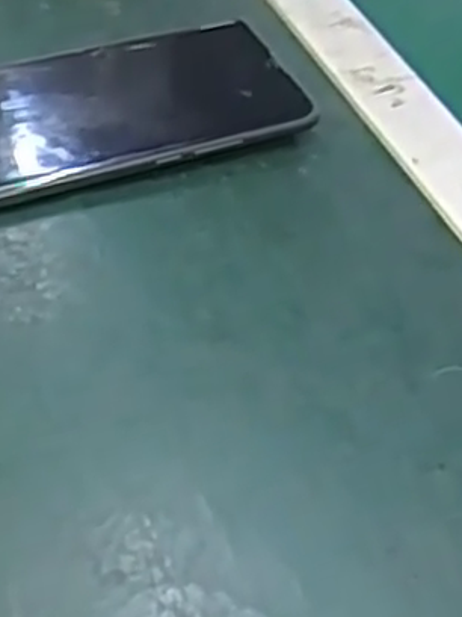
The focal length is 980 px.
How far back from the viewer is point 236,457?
31.1 cm

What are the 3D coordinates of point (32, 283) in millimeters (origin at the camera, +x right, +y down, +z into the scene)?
(-70, -9, 341)

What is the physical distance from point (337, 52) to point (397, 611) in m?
0.264

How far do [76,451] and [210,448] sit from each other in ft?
0.138

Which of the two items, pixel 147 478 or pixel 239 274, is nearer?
pixel 147 478

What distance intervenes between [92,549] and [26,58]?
220 millimetres

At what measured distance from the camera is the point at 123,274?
0.351 metres

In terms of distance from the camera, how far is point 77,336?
1.084 ft

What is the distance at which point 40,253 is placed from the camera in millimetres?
350

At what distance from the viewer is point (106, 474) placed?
0.299 metres

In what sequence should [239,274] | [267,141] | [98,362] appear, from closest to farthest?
1. [98,362]
2. [239,274]
3. [267,141]

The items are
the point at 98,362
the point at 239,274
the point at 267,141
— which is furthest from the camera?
the point at 267,141

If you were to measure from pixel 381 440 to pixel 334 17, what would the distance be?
9.40 inches

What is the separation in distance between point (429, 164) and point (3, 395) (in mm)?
207

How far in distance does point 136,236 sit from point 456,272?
4.78 inches

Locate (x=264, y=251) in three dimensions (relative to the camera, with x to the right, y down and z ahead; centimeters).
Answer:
(1.3, -2.1, 37.0)

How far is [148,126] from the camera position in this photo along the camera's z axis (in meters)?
0.384

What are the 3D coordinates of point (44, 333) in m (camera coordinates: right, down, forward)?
(-0.063, 0.008, 0.328)

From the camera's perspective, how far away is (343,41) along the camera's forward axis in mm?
460

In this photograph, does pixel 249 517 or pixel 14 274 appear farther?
pixel 14 274

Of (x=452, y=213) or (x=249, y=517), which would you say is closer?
(x=249, y=517)

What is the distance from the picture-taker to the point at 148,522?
0.291 m

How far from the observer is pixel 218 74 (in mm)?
408
